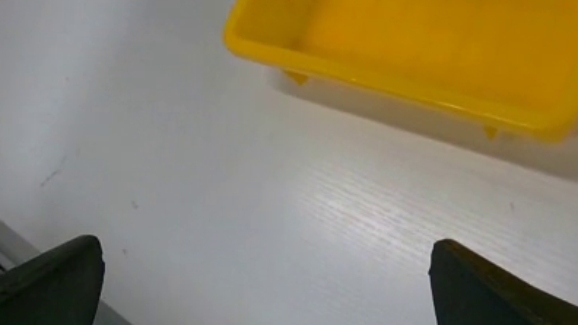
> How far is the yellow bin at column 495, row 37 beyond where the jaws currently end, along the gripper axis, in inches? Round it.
Ignoring sideways offset, the yellow bin at column 495, row 37 is ahead of the fingertips along the gripper's pointing direction by 9 in.
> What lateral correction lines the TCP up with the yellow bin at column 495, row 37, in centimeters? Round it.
With respect to the gripper tips, the lateral displacement of the yellow bin at column 495, row 37 is 14 cm to the right.
